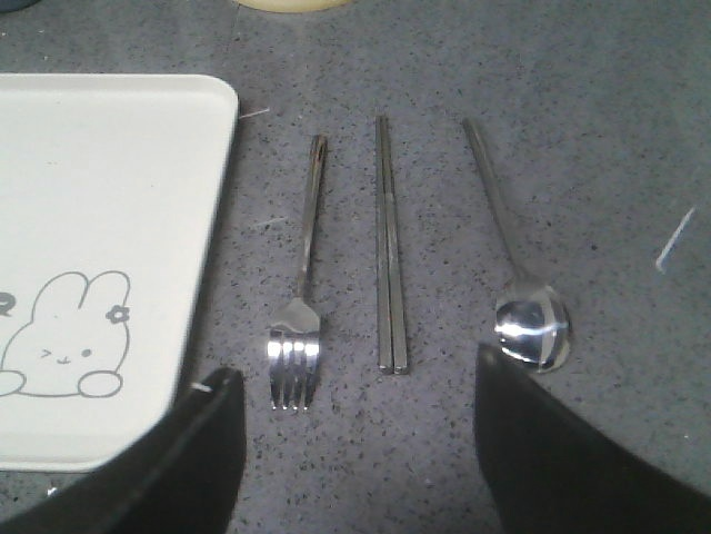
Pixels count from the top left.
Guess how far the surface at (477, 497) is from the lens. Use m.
0.227 metres

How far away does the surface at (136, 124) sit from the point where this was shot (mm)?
370 millimetres

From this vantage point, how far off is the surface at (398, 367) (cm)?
26.0 centimetres

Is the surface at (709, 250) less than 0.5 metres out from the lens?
yes

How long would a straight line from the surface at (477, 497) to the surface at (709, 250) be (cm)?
19.1 centimetres

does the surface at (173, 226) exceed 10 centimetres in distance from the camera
yes

